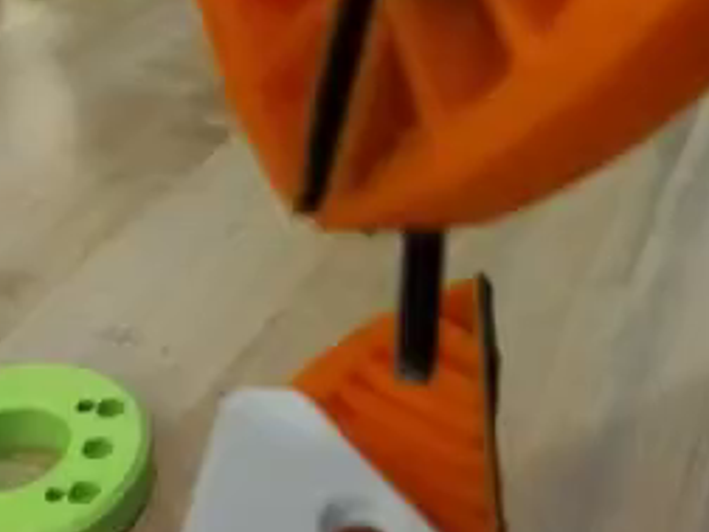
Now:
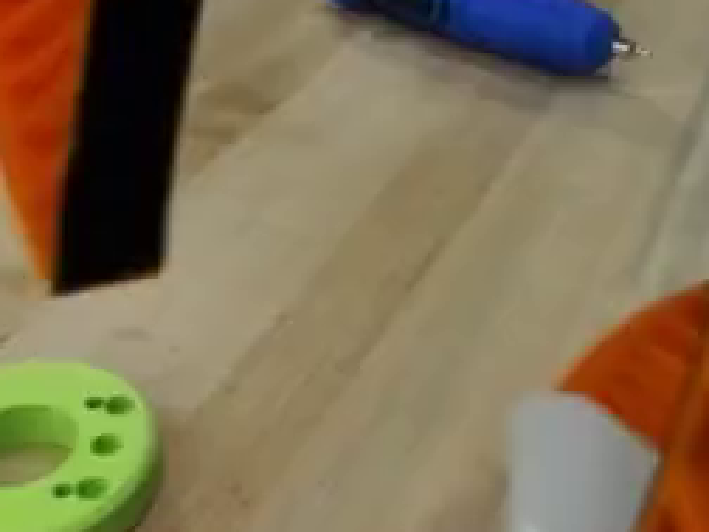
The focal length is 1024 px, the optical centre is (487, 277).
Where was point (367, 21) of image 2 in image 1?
hidden
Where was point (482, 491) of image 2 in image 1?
hidden
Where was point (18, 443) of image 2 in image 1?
[9, 446]
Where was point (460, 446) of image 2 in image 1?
hidden
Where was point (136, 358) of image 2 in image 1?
[127, 361]
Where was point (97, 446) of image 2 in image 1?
[88, 449]
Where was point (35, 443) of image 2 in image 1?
[26, 446]
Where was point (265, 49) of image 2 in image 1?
hidden
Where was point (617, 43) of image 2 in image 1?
hidden
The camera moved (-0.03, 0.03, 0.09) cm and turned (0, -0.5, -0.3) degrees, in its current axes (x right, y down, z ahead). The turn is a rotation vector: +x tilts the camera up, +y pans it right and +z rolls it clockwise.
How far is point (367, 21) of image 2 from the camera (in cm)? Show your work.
In image 1: hidden, so can't triangulate
Depth by eye ≈ 68.1 cm
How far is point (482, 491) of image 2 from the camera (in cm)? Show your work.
In image 1: hidden, so can't triangulate
Depth by eye ≈ 36.9 cm
